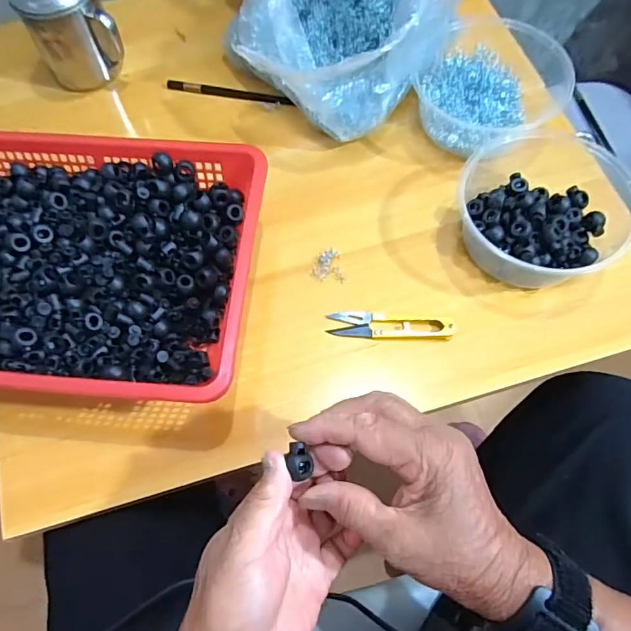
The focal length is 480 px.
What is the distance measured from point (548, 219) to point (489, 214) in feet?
0.165

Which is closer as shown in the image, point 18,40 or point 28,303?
point 28,303

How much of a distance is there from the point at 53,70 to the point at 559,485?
0.647m

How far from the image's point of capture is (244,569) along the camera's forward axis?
227 mm

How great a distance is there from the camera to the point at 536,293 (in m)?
0.441

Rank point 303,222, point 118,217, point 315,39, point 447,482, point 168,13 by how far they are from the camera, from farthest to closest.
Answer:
point 168,13 > point 315,39 > point 303,222 > point 118,217 > point 447,482

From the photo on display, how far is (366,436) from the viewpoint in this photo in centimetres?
25.0

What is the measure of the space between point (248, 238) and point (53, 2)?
13.52 inches

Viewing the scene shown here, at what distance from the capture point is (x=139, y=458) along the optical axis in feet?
1.200

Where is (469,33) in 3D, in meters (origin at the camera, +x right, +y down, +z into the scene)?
(0.154, -0.281, 0.542)

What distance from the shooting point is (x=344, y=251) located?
0.460 metres

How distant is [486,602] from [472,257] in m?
0.294

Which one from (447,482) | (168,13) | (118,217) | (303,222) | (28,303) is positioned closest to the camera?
(447,482)

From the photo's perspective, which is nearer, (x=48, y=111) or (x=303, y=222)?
(x=303, y=222)

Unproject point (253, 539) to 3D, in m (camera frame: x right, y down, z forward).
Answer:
(-0.033, 0.118, 0.237)

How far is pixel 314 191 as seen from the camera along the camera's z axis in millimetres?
494

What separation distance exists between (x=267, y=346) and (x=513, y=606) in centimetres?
26.3

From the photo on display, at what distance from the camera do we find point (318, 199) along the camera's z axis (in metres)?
0.490

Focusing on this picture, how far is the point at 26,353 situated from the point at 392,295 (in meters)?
0.294

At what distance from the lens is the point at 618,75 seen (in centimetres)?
101.1

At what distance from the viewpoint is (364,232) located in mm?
470

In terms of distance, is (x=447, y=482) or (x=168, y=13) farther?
(x=168, y=13)

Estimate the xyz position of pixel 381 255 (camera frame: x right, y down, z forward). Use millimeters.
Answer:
(59, -51, 456)
